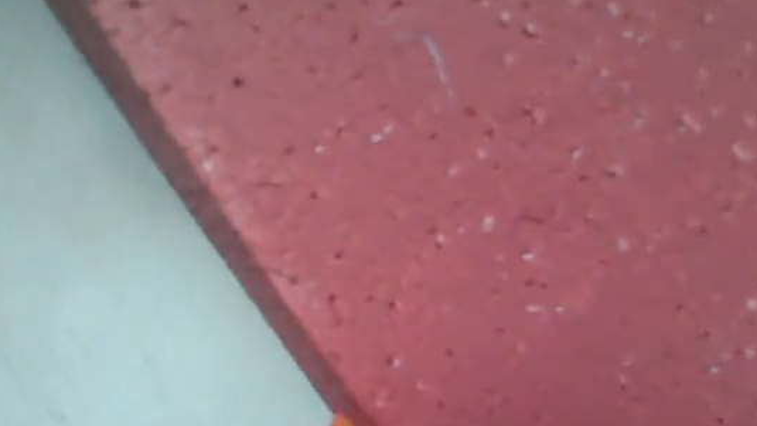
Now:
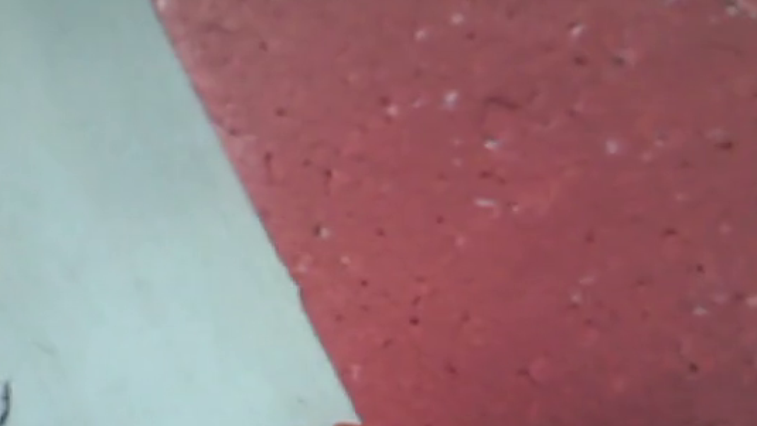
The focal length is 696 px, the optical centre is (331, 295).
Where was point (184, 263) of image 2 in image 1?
[189, 343]
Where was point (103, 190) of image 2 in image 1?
[121, 278]
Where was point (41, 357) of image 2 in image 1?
[50, 421]
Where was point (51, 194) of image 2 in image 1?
[72, 280]
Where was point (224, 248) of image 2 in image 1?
[225, 331]
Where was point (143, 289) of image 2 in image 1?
[150, 364]
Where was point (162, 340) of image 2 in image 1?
[163, 408]
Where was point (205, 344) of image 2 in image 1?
[203, 412]
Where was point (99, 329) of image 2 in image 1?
[107, 397]
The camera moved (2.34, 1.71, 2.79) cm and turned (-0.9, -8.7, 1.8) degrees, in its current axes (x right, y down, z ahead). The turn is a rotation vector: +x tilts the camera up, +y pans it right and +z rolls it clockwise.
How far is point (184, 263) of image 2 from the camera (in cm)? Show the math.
Same point in image 1: (189, 343)
Lens distortion: small
With the camera's turn undone = (189, 343) rotated by (0.9, 8.7, -1.8) degrees = (298, 334)
Disparity in x = 298 - 184 = 114 px
Pixels from centre = 298 - 331 = -33 px
Depth = (focal length * move right - pixels from centre * move ahead) / disparity = (696 * 2.34 - (-33) * 2.79) / 114 = (1628.64 - (-92.07)) / 114 = 1720.71 / 114 = 15.1 cm
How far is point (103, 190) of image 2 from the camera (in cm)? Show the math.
Same point in image 1: (121, 278)
Lens distortion: small
With the camera's turn undone = (121, 278) rotated by (0.9, 8.7, -1.8) degrees = (231, 273)
Disparity in x = 231 - 103 = 128 px
Pixels from centre = 231 - 331 = -100 px
Depth = (focal length * move right - pixels from centre * move ahead) / disparity = (696 * 2.34 - (-100) * 2.79) / 128 = (1628.64 - (-279)) / 128 = 1907.64 / 128 = 14.9 cm
